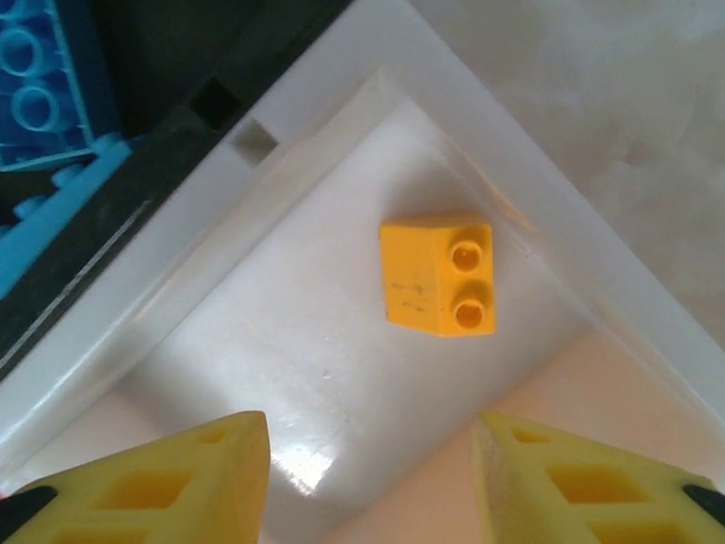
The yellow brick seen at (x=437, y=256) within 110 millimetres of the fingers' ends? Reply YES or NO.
YES
